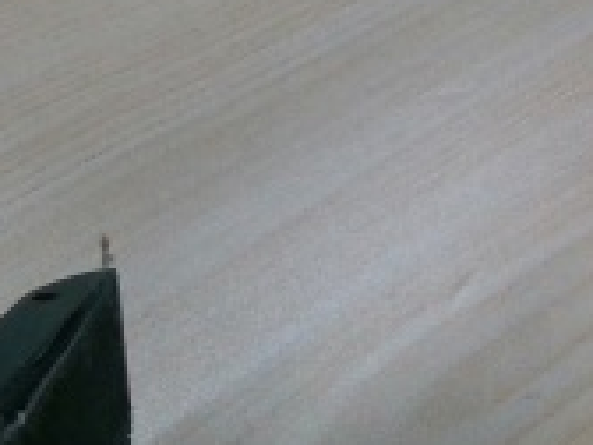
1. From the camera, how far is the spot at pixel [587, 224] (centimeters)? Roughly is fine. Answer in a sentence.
The spot at pixel [587, 224] sits 14 cm from the camera.
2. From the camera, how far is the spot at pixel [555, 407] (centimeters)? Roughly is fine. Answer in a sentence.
In this image, the depth of the spot at pixel [555, 407] is roughly 13 cm.
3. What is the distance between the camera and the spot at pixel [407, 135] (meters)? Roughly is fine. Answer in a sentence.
Relative to the camera, the spot at pixel [407, 135] sits at a depth of 0.15 m.
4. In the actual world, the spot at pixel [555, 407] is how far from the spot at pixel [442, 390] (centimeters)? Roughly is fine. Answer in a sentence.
The spot at pixel [555, 407] and the spot at pixel [442, 390] are 2 cm apart.
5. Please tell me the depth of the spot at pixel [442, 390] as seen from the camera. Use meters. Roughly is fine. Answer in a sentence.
Relative to the camera, the spot at pixel [442, 390] sits at a depth of 0.13 m.
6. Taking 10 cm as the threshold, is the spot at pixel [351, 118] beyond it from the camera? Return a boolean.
True
